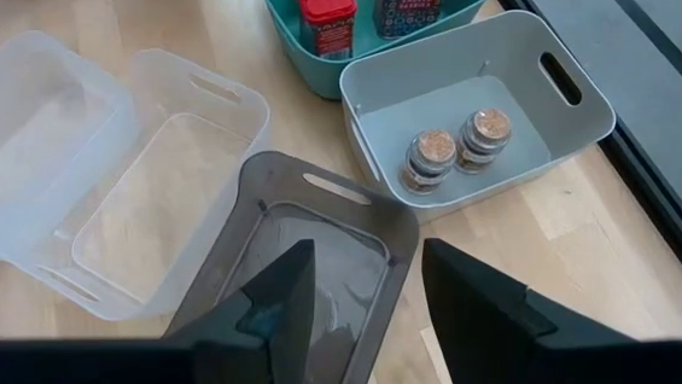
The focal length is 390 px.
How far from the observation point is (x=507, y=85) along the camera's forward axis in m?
0.412

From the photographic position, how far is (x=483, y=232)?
358mm

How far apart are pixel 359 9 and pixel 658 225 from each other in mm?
374

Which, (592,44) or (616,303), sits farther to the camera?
(592,44)

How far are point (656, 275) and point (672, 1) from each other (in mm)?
1898

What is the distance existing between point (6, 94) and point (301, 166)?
0.320 metres

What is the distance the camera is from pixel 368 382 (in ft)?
1.014

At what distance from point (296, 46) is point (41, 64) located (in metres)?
0.269

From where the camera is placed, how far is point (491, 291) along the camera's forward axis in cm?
7.2

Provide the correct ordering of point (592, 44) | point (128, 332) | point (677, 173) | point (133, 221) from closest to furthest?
point (128, 332) < point (133, 221) < point (677, 173) < point (592, 44)

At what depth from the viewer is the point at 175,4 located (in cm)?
45.3

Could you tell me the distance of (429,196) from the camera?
366 mm

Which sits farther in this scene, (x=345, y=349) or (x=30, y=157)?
(x=30, y=157)

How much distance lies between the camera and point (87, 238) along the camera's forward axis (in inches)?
13.57

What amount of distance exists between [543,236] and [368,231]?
0.524 feet

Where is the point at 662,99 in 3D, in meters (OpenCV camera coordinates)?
(1.177, -0.339, 1.449)

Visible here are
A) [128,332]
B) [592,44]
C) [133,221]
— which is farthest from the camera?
[592,44]

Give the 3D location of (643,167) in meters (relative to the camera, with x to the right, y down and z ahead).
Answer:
(0.286, -0.023, 0.373)

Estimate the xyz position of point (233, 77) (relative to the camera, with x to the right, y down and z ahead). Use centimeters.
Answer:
(-11.5, -12.2, 41.5)

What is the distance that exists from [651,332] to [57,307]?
0.499 metres

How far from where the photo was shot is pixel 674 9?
5.320 feet

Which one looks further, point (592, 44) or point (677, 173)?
point (592, 44)

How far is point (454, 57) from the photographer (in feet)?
1.238
